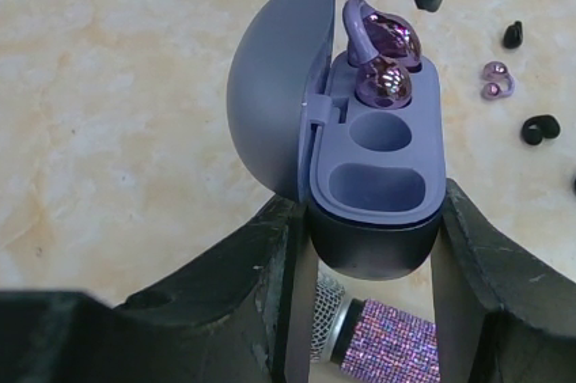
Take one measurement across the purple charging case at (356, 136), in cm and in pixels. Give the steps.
Actual span ≈ 5.7 cm
Edges: (256, 16), (437, 233)
Apparent span = sqrt((437 - 256)^2 + (233 - 16)^2) = 283 px
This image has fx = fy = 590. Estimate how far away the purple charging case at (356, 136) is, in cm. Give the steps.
Depth = focal length * actual span / apparent span = 590 * 5.7 / 283 = 11.9 cm
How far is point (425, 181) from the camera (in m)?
0.113
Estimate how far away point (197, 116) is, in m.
0.418
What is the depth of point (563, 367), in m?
0.045
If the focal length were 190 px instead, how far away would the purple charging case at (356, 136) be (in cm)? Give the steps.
Depth = focal length * actual span / apparent span = 190 * 5.7 / 283 = 3.8 cm
